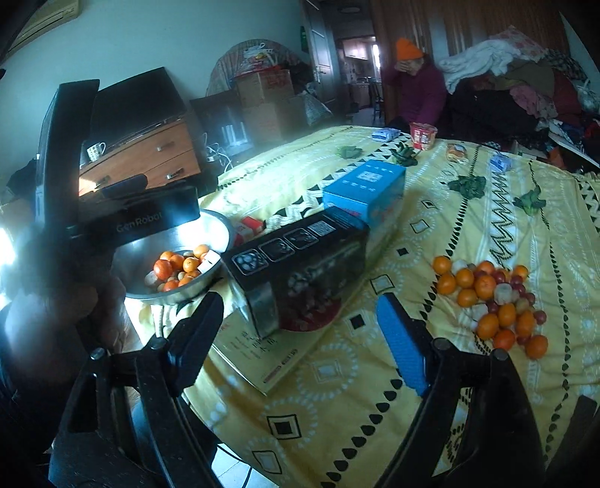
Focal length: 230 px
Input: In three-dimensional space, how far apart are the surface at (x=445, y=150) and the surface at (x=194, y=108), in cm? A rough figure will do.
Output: About 171cm.
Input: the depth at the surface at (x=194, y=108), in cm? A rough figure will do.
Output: About 146cm.
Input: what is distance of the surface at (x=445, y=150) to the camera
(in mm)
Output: About 850mm.
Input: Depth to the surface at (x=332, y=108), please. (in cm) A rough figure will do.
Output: About 235cm.
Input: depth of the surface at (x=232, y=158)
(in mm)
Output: About 1535mm.
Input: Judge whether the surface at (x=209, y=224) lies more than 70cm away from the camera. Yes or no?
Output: No.
